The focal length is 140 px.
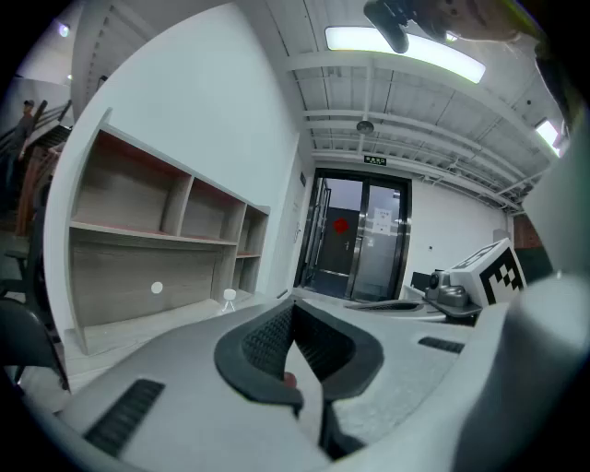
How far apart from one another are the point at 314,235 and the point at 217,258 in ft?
6.880

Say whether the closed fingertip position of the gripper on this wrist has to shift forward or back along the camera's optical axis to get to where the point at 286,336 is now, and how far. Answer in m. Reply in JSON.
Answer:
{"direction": "back", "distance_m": 0.022}

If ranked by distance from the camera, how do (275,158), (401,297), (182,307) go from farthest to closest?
(401,297) → (275,158) → (182,307)

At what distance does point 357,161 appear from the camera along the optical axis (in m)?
2.070

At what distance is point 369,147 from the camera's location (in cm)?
192.6

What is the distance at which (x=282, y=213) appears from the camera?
4.870 ft

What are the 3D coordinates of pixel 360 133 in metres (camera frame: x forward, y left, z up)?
(1.295, -0.770, 1.149)

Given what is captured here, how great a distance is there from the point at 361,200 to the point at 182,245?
2642 millimetres

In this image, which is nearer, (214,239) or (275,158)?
(214,239)

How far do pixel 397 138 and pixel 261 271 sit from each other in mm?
2595

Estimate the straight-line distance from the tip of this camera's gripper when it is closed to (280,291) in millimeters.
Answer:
1991

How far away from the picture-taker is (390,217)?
220.1 cm

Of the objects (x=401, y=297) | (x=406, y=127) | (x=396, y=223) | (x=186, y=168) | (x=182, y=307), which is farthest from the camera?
(x=396, y=223)

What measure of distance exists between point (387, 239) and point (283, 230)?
187.2cm

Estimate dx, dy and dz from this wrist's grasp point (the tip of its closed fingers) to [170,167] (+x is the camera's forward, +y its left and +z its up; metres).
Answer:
(0.202, 0.378, 0.253)

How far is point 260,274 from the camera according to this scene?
3.938 feet

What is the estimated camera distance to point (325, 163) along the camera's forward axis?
2.456 metres

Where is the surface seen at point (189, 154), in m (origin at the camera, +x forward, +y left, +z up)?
(0.436, 0.417, 0.318)

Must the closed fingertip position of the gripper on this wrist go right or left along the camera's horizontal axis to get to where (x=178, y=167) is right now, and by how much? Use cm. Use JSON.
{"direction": "left", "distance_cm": 34.5}

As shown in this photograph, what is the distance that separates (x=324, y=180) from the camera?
2.611m

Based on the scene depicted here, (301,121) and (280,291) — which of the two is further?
(280,291)

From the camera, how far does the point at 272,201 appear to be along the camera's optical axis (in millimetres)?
1191

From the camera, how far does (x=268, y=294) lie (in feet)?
4.874

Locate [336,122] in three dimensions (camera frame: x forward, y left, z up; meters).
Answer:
(1.498, -0.571, 1.468)

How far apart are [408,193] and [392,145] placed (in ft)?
3.107

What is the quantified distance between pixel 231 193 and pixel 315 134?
2.072 metres

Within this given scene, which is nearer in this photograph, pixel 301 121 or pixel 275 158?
pixel 275 158
